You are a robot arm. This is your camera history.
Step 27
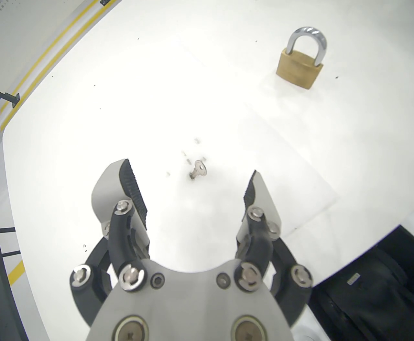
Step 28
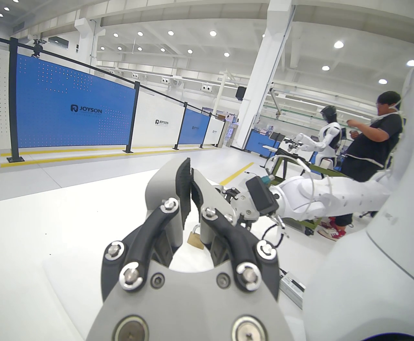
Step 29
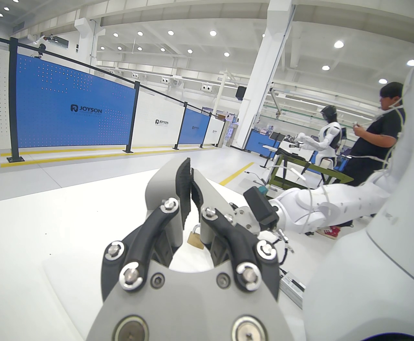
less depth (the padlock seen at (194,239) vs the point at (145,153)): the padlock seen at (194,239)
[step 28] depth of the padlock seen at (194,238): 39.0 centimeters
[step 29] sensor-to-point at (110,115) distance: 225.2 centimeters
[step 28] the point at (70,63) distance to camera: 174.2 centimeters
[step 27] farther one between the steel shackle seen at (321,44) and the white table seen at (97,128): the white table
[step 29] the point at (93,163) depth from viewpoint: 194.2 centimeters
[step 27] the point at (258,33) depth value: 20.7 centimeters
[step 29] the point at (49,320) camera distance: 18.1 centimeters
